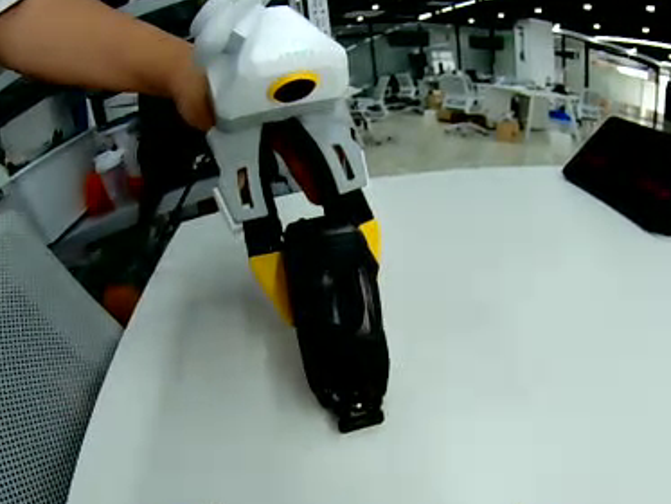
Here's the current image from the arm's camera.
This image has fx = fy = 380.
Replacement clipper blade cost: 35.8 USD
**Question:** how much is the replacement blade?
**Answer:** 35.8 USD

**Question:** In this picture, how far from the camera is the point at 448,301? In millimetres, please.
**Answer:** 269

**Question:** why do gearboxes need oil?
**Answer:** Oil cuts friction and wear between the gear teeth and helps carry heat away.

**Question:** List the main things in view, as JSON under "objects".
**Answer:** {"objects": ["white and yellow gripper", "glossy black object", "arm", "white table", "grey mesh chair", "dark object at table edge", "office chairs", "desks", "cardboard boxes"]}

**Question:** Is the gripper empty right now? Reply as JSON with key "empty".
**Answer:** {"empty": false}

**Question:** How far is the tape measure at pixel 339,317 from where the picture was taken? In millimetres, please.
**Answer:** 186

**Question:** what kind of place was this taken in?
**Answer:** an open-plan office

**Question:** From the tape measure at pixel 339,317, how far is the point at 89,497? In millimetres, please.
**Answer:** 183

